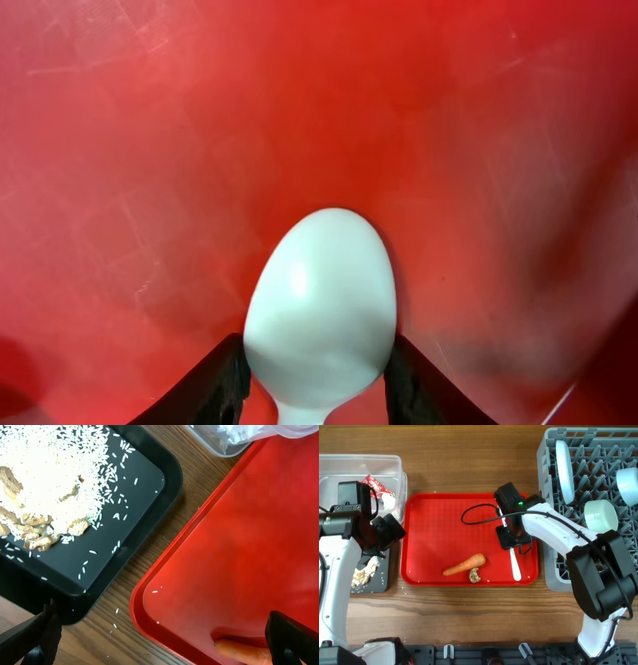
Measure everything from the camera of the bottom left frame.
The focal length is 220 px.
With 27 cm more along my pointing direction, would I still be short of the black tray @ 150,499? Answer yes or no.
No.
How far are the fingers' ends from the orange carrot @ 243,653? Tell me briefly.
The orange carrot @ 243,653 lies roughly 21.7 cm from the fingertips.
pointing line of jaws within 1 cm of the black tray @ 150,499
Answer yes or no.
No.
